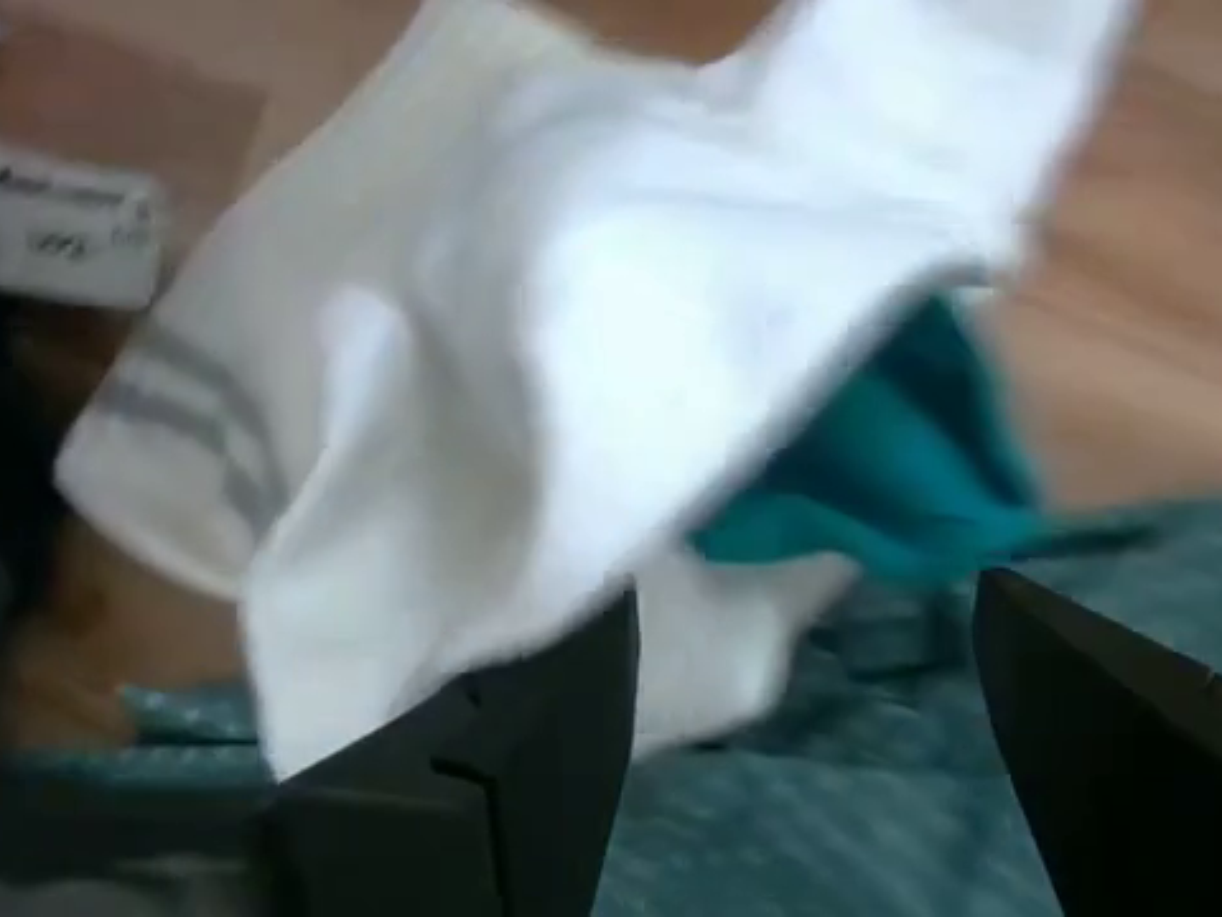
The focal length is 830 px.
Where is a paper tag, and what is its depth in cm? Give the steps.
Location: (67, 217)
Opposite edges: (28, 296), (56, 161)
Apparent span = √((56 − 28)² + (296 − 161)²) = 138 px
True span ≈ 4.0 cm
Distance = focal length × true span ÷ apparent span = 830 × 4.0 ÷ 138 = 24.1 cm
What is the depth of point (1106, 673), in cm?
7.4
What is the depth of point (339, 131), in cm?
22.5
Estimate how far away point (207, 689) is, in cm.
22.3
